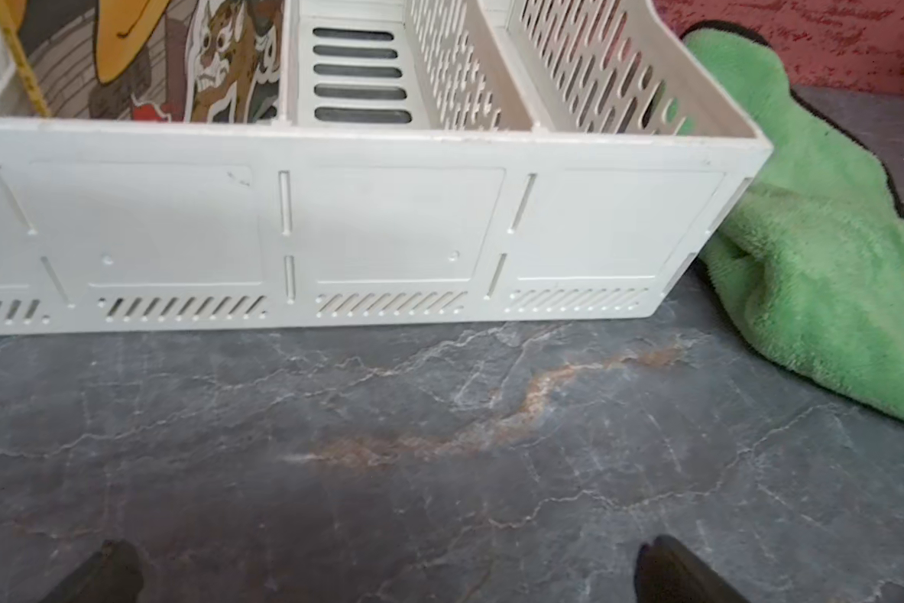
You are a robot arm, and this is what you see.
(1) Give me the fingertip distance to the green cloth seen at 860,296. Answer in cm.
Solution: ~23.7 cm
